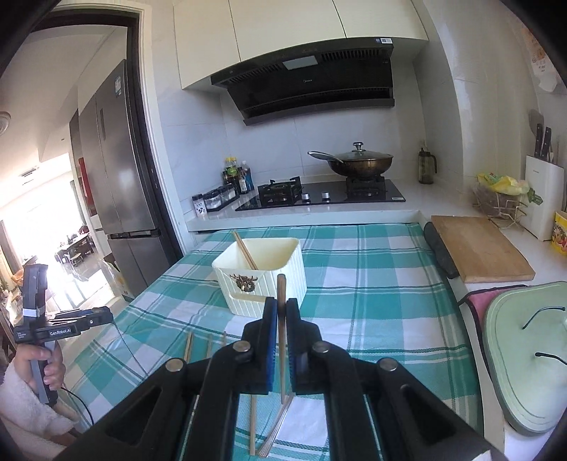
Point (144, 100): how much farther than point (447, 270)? Point (144, 100) sits deeper in the scene than point (447, 270), by 322 mm.
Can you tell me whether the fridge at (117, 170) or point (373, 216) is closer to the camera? For the fridge at (117, 170) versus point (373, 216), closer to the camera is point (373, 216).
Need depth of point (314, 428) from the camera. The distance between the lens and point (314, 428) is 211 mm.
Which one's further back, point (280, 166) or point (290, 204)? Of point (280, 166) and point (290, 204), the camera is farther from point (280, 166).
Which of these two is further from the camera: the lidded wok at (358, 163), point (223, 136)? Of the lidded wok at (358, 163) and point (223, 136), the camera is farther from point (223, 136).
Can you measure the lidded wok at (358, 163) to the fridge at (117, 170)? A straight line from the lidded wok at (358, 163) to the fridge at (117, 170) would be 1286 mm long.
